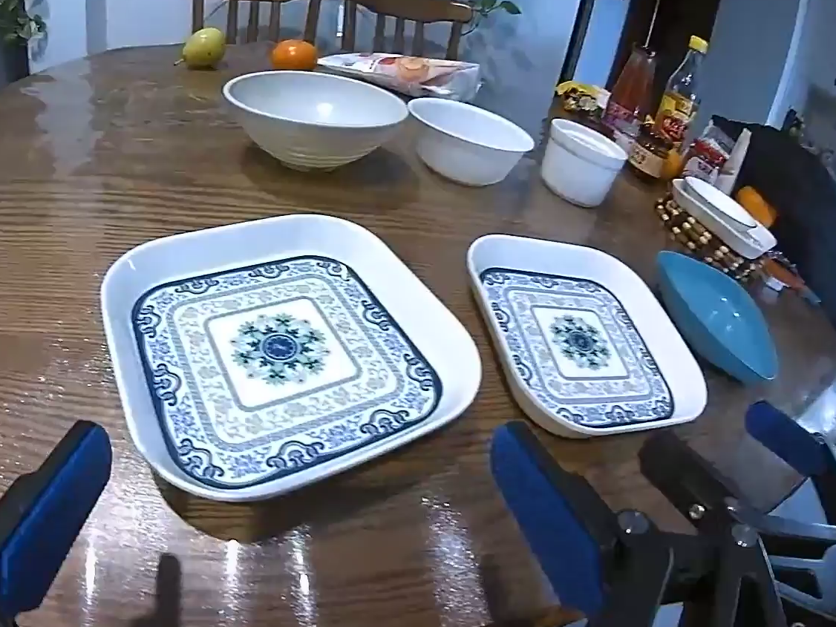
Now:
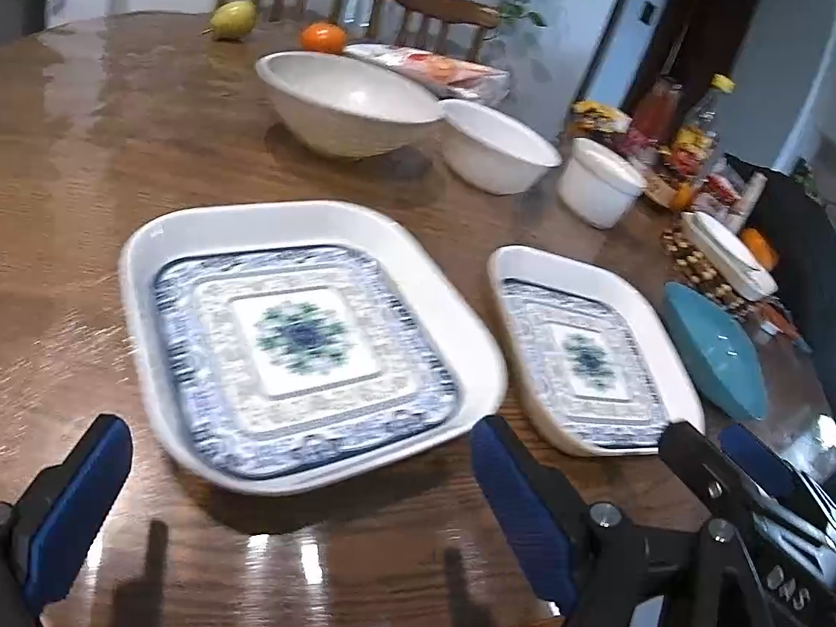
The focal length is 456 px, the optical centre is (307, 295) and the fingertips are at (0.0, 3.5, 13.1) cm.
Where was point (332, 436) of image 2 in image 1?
[311, 441]
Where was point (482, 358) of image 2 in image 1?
[460, 351]
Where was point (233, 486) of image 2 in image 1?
[215, 496]
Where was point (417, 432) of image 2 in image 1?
[397, 430]
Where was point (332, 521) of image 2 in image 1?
[315, 523]
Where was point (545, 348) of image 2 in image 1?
[531, 333]
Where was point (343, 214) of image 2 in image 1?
[313, 225]
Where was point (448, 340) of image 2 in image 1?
[425, 338]
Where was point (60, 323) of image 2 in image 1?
[53, 357]
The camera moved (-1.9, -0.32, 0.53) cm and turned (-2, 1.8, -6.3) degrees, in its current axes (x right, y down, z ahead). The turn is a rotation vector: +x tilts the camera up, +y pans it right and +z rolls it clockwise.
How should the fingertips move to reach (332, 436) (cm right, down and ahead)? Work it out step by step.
In image 1: (311, 441)
Lens distortion: small
Without the rotation = (311, 441) rotated by (2, -1.8, 6.3) degrees = (282, 423)
Shift in x = 282 − 332 = -50 px
Pixels from centre = 282 − 307 = -25 px
Depth = (focal length × move right − pixels from centre × move ahead) ÷ shift = (456 × (-1.9) − (-25) × 0.53) ÷ (-50) = (-866.4 − (-13.25)) ÷ (-50) = -853.15 ÷ (-50) = 17.1 cm
Right of the camera ≈ 1.0 cm
Down from the camera ≈ 5.5 cm
From the fingertips = (right, down, depth) − fingertips = (1.0, 5.5, 17.1) − (0.0, 3.5, 13.1) = (1.0, 2.0, 4.0) cm
Would closing now pinch that exact spot? no
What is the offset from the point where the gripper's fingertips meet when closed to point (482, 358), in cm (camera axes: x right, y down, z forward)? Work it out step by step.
In image 1: (460, 351)
Lens distortion: too large to triangulate
Depth by eye ≈ 18.9 cm
Right of the camera ≈ 7.7 cm
Down from the camera ≈ 2.8 cm
From the fingertips = (right, down, depth) − fingertips = (7.7, 2.8, 18.9) − (0.0, 3.5, 13.1) = (7.7, -0.7, 5.8) cm
Would closing now pinch that exact spot? no
